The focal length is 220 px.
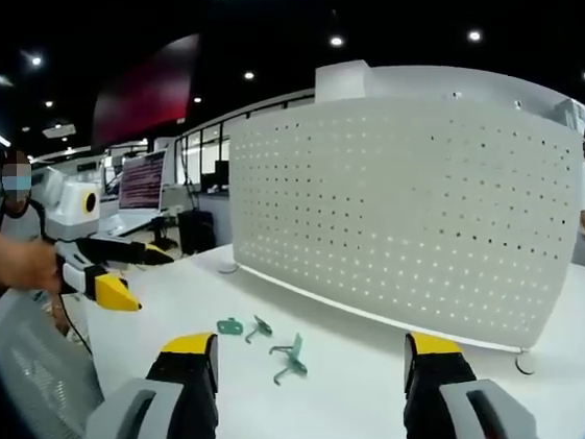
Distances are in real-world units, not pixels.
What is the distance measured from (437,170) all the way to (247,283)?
1.447 feet

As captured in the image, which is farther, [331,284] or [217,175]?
[217,175]

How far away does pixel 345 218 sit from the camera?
0.354 metres

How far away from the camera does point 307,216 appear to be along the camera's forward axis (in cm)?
40.4

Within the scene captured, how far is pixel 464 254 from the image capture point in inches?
9.39

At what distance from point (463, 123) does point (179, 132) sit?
260.45 inches

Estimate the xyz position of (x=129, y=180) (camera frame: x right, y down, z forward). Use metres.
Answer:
(-0.714, -0.180, 0.763)

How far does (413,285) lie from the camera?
294 mm

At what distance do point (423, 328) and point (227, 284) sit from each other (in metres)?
0.417

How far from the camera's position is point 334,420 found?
0.527ft

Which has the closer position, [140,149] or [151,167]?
[151,167]

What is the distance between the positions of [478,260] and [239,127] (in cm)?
54.2

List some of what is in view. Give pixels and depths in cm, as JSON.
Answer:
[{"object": "hooks", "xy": [295, 363], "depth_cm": 24.5}, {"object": "monitor", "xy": [141, 183], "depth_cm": 73.6}, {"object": "plate", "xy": [412, 205], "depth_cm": 28.2}]

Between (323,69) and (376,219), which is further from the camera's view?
(323,69)

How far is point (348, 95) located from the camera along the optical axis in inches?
94.94

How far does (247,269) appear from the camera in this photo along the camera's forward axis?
0.556 meters

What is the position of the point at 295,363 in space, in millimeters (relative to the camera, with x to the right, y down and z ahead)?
(1, 188, 245)

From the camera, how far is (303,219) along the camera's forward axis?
0.409 m
